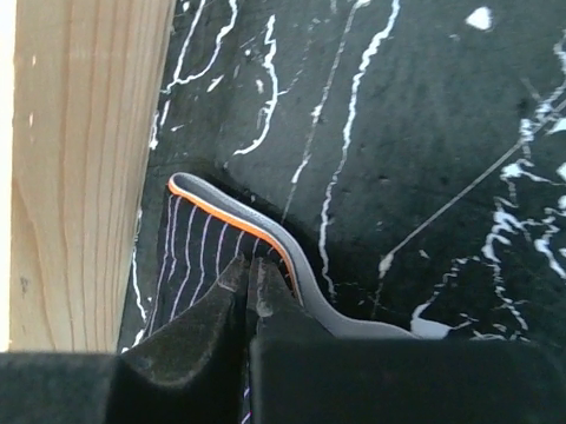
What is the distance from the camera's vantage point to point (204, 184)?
15.9 cm

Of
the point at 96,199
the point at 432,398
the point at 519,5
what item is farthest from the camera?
the point at 96,199

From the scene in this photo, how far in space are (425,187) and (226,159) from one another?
6.1cm

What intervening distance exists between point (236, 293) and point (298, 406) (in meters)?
0.080

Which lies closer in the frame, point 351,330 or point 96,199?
point 351,330

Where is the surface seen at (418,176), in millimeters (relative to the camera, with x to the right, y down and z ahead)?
(32, -8, 121)

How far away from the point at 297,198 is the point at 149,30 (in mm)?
65

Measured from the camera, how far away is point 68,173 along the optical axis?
149 mm

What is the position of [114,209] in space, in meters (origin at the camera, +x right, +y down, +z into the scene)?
(-0.057, -0.001, 0.173)

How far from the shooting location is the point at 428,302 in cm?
12.8

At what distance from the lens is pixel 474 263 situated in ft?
0.388

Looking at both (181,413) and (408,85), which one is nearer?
(181,413)

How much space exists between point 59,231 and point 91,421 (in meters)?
0.139

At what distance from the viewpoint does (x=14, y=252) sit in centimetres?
14.7

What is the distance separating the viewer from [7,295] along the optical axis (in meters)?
0.153

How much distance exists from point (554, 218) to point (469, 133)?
25mm

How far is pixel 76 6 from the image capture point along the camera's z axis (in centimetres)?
12.4

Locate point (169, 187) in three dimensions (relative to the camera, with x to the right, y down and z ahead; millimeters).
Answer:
(-38, -8, 170)

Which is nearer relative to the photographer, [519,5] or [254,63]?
[519,5]

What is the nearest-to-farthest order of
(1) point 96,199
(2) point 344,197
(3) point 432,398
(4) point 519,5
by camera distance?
1. (3) point 432,398
2. (4) point 519,5
3. (2) point 344,197
4. (1) point 96,199

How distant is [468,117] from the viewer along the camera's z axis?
0.111m

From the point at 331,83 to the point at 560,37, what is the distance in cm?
5.1

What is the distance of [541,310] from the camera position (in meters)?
0.112
